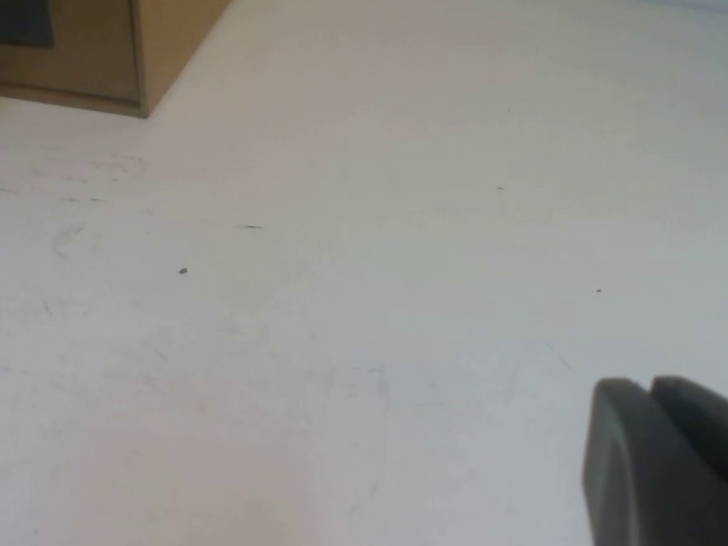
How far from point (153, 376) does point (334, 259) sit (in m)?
0.107

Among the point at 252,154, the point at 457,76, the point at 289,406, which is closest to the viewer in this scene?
the point at 289,406

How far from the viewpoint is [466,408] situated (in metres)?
0.294

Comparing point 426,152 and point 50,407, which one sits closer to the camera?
point 50,407

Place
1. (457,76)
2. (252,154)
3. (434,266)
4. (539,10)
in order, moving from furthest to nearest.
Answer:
(539,10)
(457,76)
(252,154)
(434,266)

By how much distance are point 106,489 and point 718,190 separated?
1.223 ft

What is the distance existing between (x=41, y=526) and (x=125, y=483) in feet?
0.092

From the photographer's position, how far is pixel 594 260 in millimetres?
380

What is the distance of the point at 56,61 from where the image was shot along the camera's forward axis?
1.431ft

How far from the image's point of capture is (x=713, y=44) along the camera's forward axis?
0.633 metres

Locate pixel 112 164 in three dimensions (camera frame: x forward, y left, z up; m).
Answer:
(0.404, 0.134, 0.058)

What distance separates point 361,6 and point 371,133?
210 millimetres

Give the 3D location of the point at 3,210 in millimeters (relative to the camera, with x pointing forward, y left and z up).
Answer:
(363, 173, 30)

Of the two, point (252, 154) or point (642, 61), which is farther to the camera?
point (642, 61)

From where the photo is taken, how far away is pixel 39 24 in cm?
42.3

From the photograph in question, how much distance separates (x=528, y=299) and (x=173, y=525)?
18.9 cm

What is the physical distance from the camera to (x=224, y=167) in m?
0.414

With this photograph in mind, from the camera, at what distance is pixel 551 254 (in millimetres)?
380

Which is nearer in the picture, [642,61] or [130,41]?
[130,41]

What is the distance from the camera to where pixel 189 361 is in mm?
299

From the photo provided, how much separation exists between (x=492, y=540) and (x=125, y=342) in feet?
0.528

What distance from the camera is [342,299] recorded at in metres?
0.338

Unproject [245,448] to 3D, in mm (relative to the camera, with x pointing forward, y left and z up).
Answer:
(269, 42, -63)
